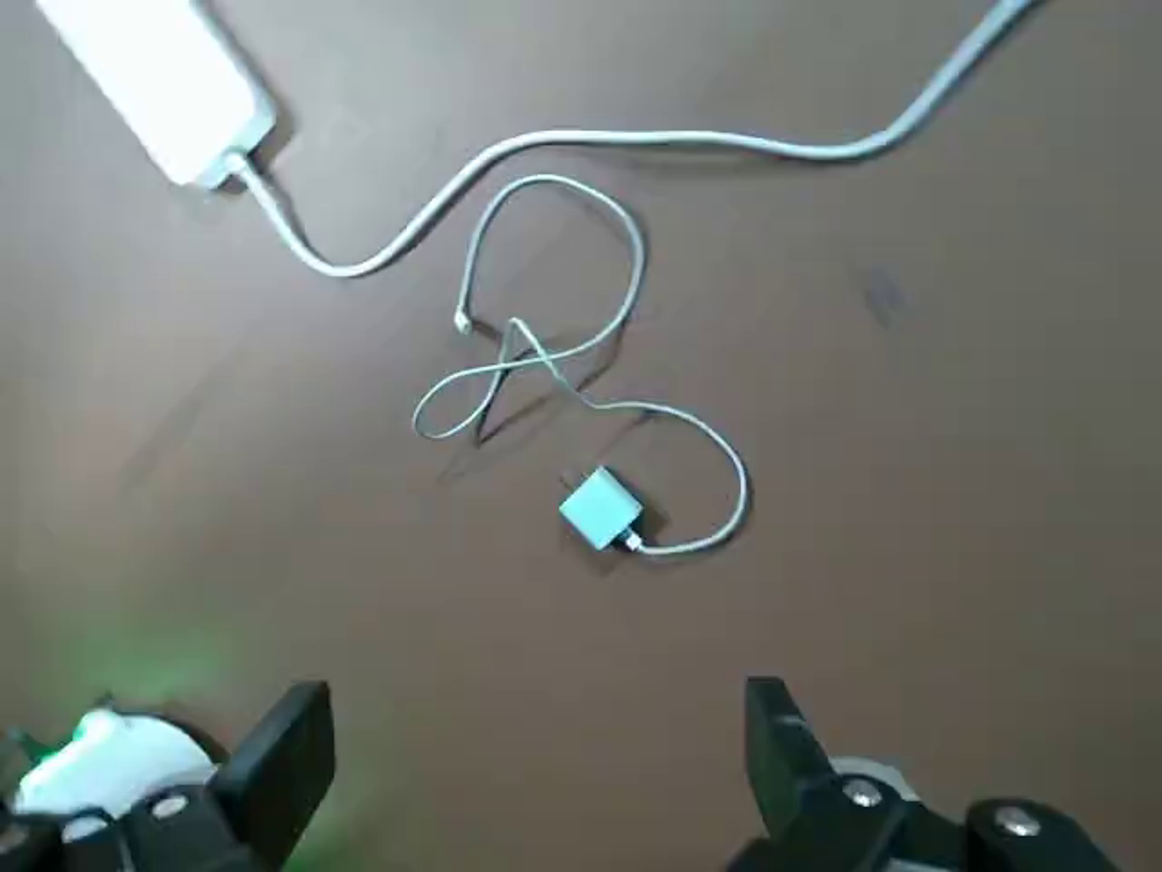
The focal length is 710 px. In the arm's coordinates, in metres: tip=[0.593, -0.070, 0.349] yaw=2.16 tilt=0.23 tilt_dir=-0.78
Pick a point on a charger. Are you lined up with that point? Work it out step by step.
Charger: pixel (600, 511)
Spot straight below the gripper: (687, 438)
Offset right in the picture ≈ -0.057 m
Offset up in the picture ≈ -0.050 m
Picture right, in the arm's axes = (cos(yaw), sin(yaw)) = (cos(2.16), sin(2.16)) = (-0.556, 0.831)
Picture up, in the arm's axes = (-sin(yaw), cos(yaw)) = (-0.831, -0.556)
Move = offset right × picture right + offset up × picture up = -0.057 × (-0.556, 0.831) + (-0.050) × (-0.831, -0.556) = (0.073, -0.020) m
Goal = tip + move = (0.593, -0.070) + (0.073, -0.020) = (0.666, -0.090) m
Distance to move = √(0.073² + (-0.020)²) = 0.076 m
Lined up (within 0.02 m)? 0.076 ≥ 0.02, so no
